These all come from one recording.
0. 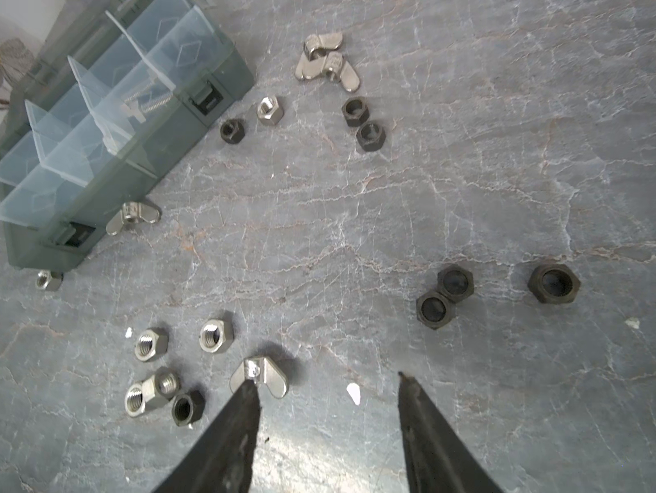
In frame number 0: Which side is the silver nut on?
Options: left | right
left
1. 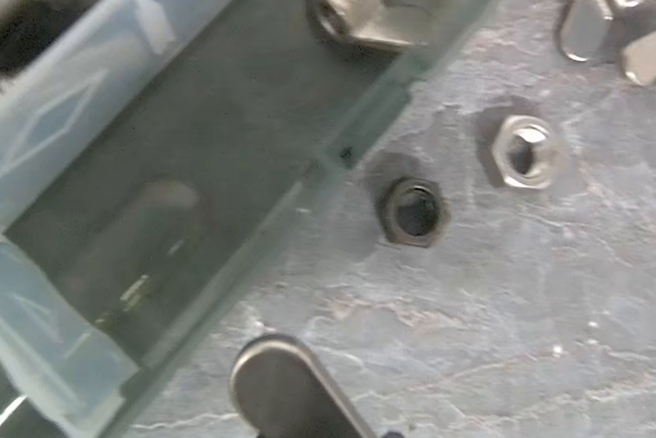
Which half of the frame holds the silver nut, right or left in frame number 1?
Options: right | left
right
